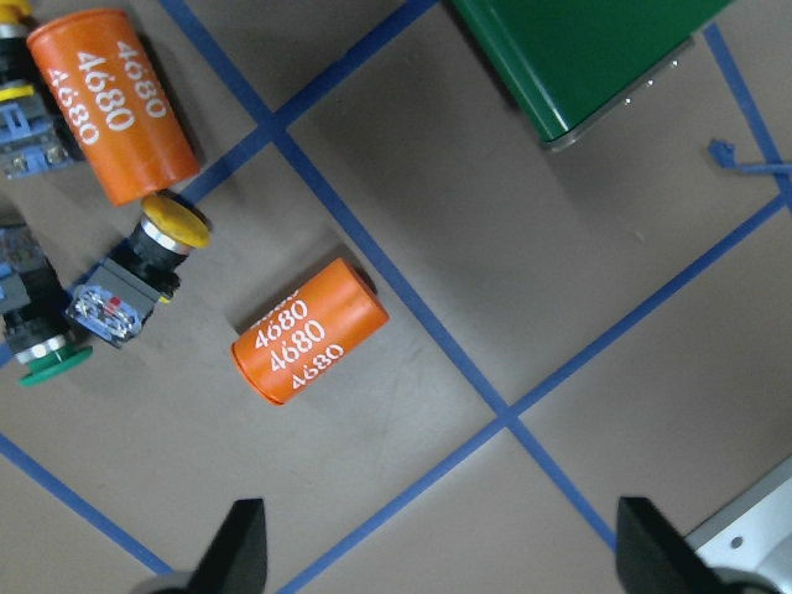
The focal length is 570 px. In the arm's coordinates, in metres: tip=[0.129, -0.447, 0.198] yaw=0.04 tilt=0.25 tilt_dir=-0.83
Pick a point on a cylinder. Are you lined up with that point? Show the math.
Cylinder: at (334, 312)
Going straight down, the gripper lands at: (375, 322)
Error right in the image ≈ -0.021 m
Error up in the image ≈ 0.008 m
Image right, in the arm's axes = (cos(yaw), sin(yaw)) = (cos(0.04), sin(0.04)) = (0.999, 0.040)
Image up, in the arm's axes = (-sin(yaw), cos(yaw)) = (-0.040, 0.999)
Move = error right * image right + error up * image up = -0.021 * (0.999, 0.040) + 0.008 * (-0.040, 0.999) = (-0.021, 0.007) m
New position = tip + move = (0.129, -0.447) + (-0.021, 0.007) = (0.108, -0.440) m
Length of the move = sqrt((-0.021)^2 + 0.007^2) = 0.022 m
Lined up (within 0.02 m)? 0.022 >= 0.02, so no
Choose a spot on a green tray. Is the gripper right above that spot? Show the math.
Green tray: at (567, 56)
Going straight down, the gripper lands at: (375, 322)
Error right in the image ≈ 0.088 m
Error up in the image ≈ 0.132 m
Image right, in the arm's axes = (cos(yaw), sin(yaw)) = (cos(0.04), sin(0.04)) = (0.999, 0.040)
Image up, in the arm's axes = (-sin(yaw), cos(yaw)) = (-0.040, 0.999)
Move = error right * image right + error up * image up = 0.088 * (0.999, 0.040) + 0.132 * (-0.040, 0.999) = (0.083, 0.135) m
New position = tip + move = (0.129, -0.447) + (0.083, 0.135) = (0.212, -0.312) m
Length of the move = sqrt(0.083^2 + 0.135^2) = 0.158 m
Lined up (within 0.02 m)? 0.158 >= 0.02, so no
